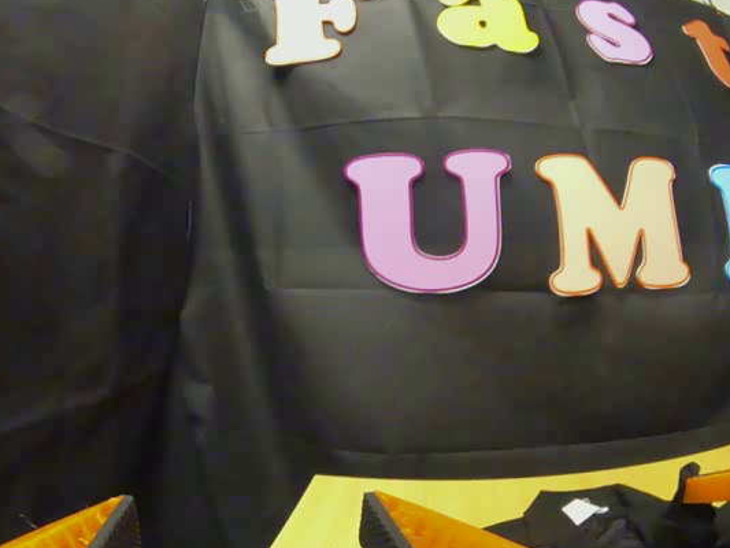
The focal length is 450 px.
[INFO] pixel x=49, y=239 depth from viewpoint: 40 cm
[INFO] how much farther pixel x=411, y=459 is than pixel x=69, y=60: 38 cm
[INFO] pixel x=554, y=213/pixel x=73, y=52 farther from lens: Pixel x=554, y=213
